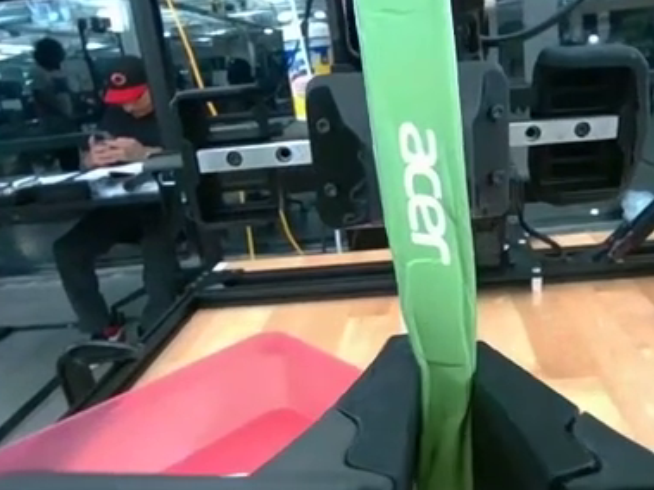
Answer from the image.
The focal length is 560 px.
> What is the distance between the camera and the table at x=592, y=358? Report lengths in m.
0.47 m
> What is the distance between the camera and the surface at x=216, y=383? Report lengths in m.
0.45 m
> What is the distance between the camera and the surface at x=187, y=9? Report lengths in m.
3.36 m
